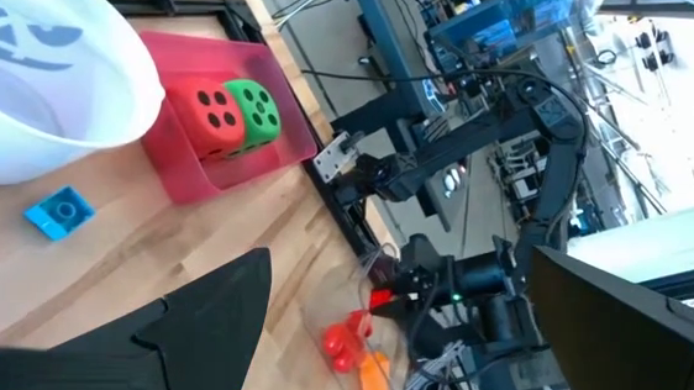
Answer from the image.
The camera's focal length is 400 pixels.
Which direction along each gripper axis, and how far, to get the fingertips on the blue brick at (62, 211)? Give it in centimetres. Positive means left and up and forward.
+26.1, -7.1, +20.3
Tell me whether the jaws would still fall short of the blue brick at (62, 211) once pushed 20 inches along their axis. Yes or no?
no
